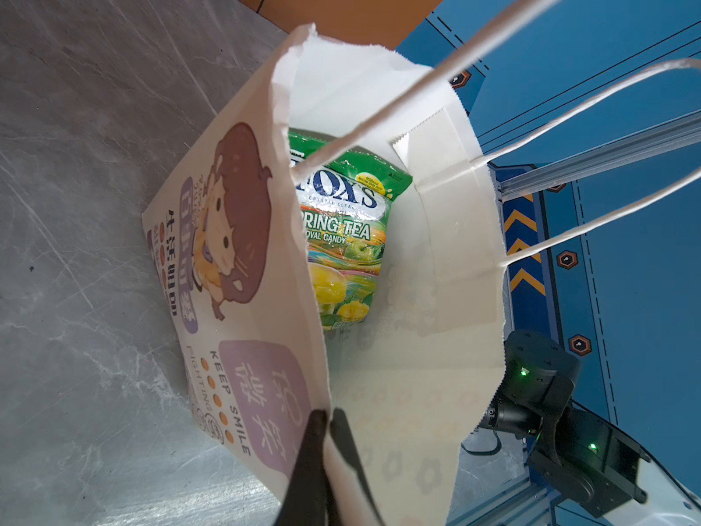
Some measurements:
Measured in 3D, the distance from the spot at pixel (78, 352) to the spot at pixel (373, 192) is 11.5 inches.
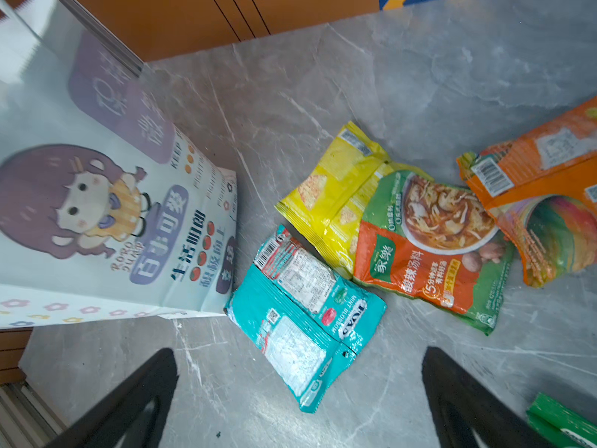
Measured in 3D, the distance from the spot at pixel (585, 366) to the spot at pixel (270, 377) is 11.4 inches.
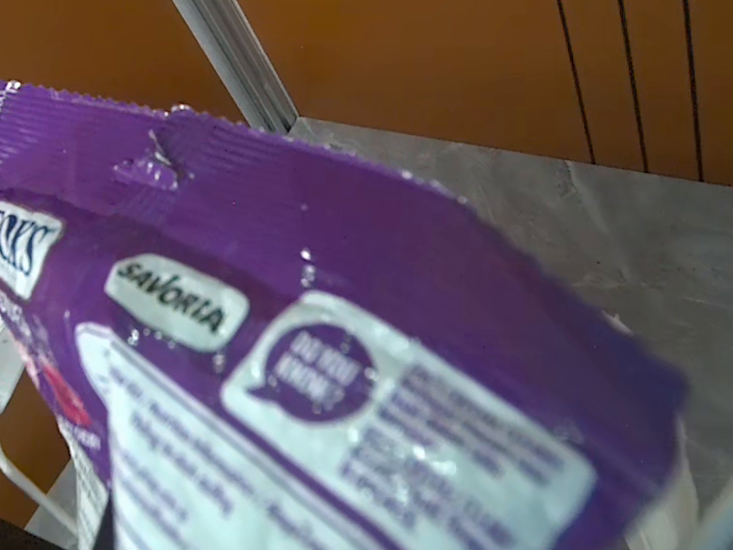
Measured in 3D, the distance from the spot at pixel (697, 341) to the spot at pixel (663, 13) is 8.2 inches.
